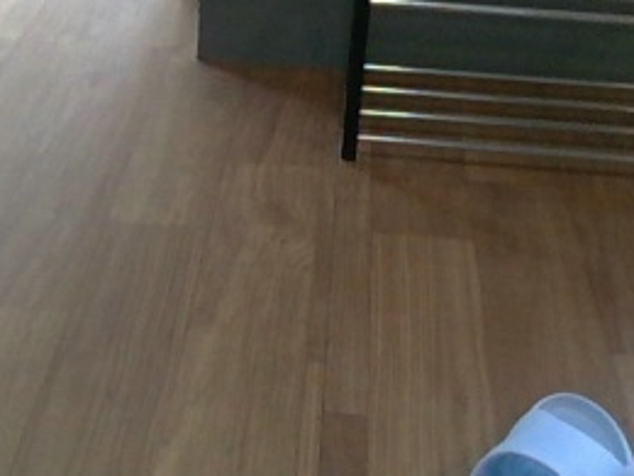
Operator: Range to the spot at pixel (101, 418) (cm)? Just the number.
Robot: 77.2
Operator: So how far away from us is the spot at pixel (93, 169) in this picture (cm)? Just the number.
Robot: 105.7
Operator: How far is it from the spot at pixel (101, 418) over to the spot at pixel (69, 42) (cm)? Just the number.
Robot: 70.0
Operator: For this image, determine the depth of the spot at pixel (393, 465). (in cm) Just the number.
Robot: 75.5
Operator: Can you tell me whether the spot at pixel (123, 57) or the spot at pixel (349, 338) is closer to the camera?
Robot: spot at pixel (349, 338)
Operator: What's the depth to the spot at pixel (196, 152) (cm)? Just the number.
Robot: 109.1
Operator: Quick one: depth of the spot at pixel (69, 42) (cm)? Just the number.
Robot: 131.3
